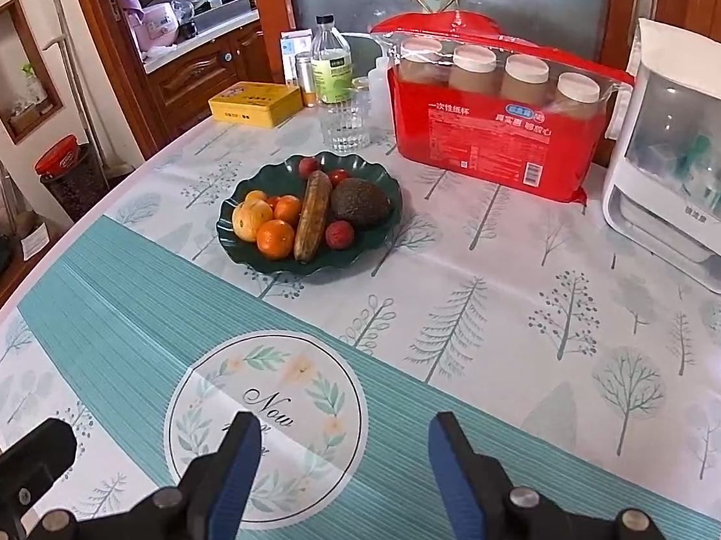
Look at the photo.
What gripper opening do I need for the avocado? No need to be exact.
7 cm

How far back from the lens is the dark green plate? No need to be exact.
55 cm

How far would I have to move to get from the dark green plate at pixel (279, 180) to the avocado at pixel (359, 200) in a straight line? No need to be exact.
17 cm

